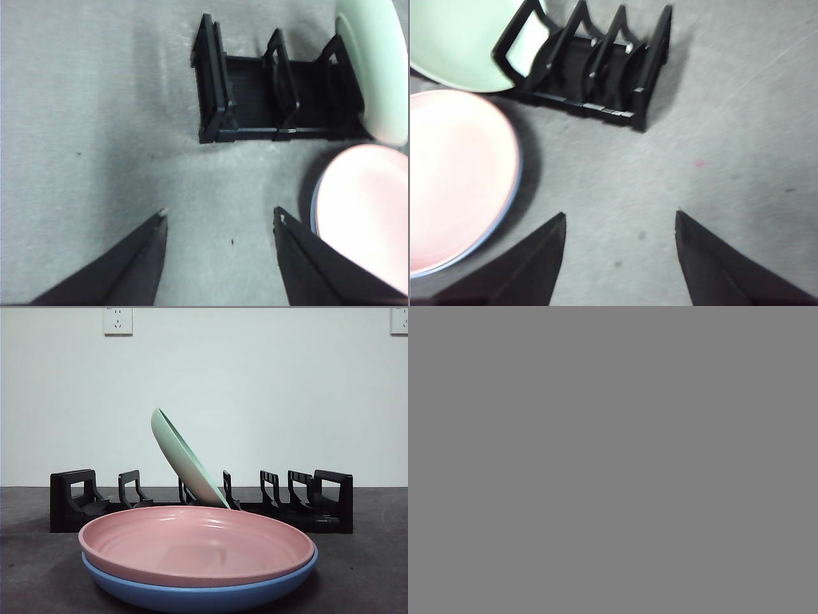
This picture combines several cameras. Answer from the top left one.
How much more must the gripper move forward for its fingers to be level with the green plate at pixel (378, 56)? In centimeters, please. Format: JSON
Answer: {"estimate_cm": 17.5}
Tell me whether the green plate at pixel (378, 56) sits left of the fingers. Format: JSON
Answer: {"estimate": false}
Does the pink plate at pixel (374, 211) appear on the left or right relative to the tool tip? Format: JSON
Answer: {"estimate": "right"}
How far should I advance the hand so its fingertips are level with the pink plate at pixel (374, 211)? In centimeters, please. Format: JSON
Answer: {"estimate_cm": 21.7}
